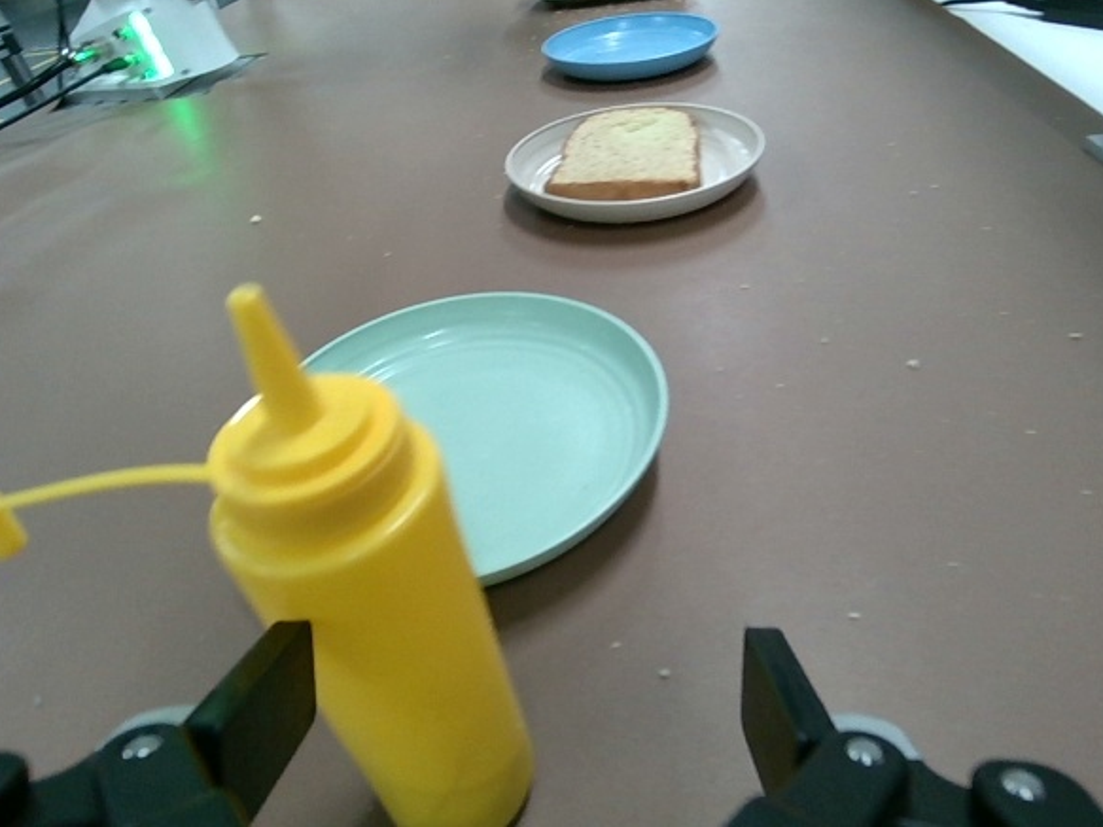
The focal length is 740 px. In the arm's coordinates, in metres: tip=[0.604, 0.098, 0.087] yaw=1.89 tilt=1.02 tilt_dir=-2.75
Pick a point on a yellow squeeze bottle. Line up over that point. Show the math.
Yellow squeeze bottle: pixel (364, 581)
Going straight down, the gripper lands at: (585, 811)
Gap right in the picture ≈ -0.025 m
Gap up in the picture ≈ -0.010 m, ignoring height (the point only appears above the landing spot because of the viewpoint)
Picture right, in the arm's axes = (cos(yaw), sin(yaw)) = (cos(1.89), sin(1.89)) = (-0.314, 0.949)
Picture up, in the arm's axes = (-sin(yaw), cos(yaw)) = (-0.949, -0.314)
Move = gap right × picture right + gap up × picture up = -0.025 × (-0.314, 0.949) + (-0.010) × (-0.949, -0.314) = (0.017, -0.021) m
New position = tip + move = (0.604, 0.098) + (0.017, -0.021) = (0.621, 0.077) m
Length of the move = √(0.017² + (-0.021)²) = 0.027 m
Lined up before moving (within 0.02 m)? 0.027 ≥ 0.02, so no
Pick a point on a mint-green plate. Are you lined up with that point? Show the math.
Mint-green plate: pixel (506, 411)
Going straight down, the gripper lands at: (585, 811)
Gap right in the picture ≈ -0.036 m
Gap up in the picture ≈ 0.184 m
Picture right, in the arm's axes = (cos(yaw), sin(yaw)) = (cos(1.89), sin(1.89)) = (-0.314, 0.949)
Picture up, in the arm's axes = (-sin(yaw), cos(yaw)) = (-0.949, -0.314)
Move = gap right × picture right + gap up × picture up = -0.036 × (-0.314, 0.949) + 0.184 × (-0.949, -0.314) = (-0.163, -0.092) m
New position = tip + move = (0.604, 0.098) + (-0.163, -0.092) = (0.441, 0.006) m
Length of the move = √((-0.163)² + (-0.092)²) = 0.187 m
Lined up (within 0.02 m)? 0.187 ≥ 0.02, so no
